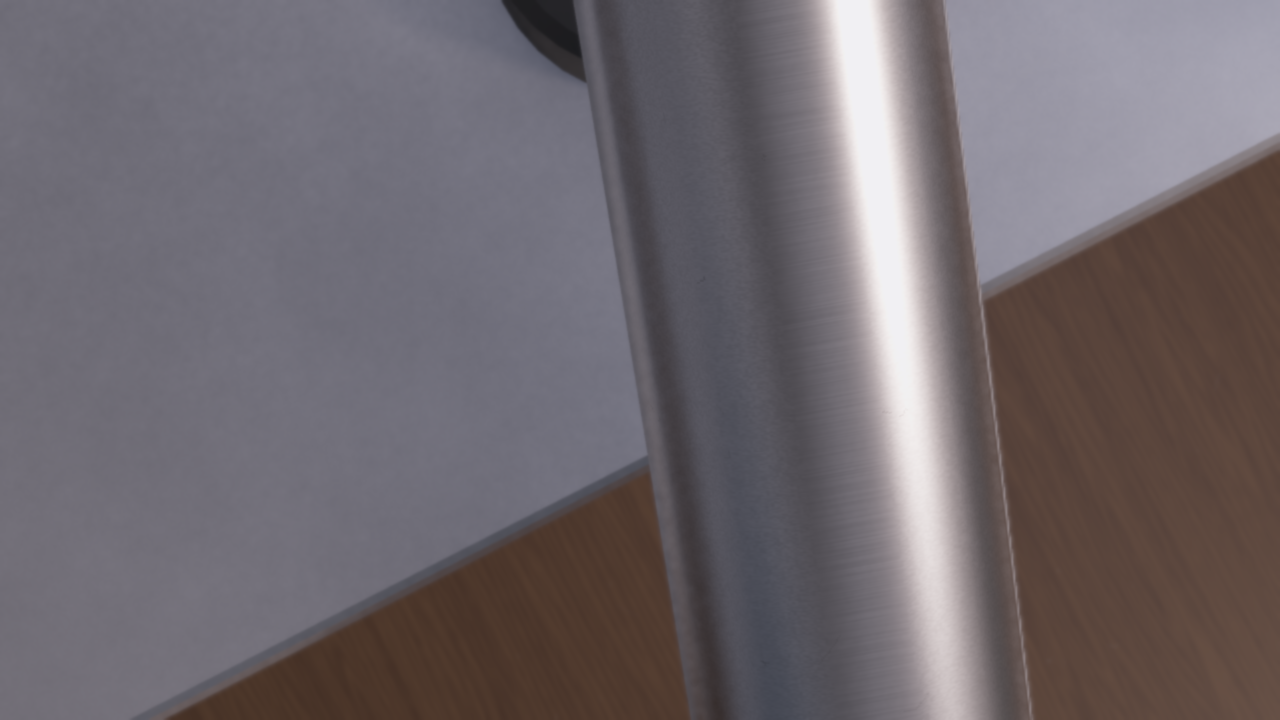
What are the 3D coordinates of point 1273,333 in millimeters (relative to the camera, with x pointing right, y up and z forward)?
(356, 15, 1640)

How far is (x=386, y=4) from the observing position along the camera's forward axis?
2.382 feet

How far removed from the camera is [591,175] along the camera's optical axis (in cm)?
72.1

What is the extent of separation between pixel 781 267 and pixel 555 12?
30.7 cm

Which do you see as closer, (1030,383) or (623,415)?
(623,415)

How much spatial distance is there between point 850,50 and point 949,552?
75mm

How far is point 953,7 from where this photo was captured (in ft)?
2.381

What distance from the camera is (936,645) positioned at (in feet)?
1.365

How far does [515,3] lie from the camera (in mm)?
694

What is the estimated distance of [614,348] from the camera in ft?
2.350

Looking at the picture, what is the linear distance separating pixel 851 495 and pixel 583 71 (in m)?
0.317

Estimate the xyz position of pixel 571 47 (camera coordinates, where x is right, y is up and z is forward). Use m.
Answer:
(-0.016, 0.074, 0.692)

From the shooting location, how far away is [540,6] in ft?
2.265

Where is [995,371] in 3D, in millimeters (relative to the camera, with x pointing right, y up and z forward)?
(200, -6, 1638)

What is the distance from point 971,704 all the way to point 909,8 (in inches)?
4.02

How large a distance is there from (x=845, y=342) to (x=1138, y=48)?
13.70 inches

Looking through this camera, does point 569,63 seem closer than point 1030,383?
Yes

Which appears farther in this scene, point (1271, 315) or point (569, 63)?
point (1271, 315)

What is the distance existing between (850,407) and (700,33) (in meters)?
0.056

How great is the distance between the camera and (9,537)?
0.712 meters

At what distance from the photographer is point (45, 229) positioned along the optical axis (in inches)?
28.35
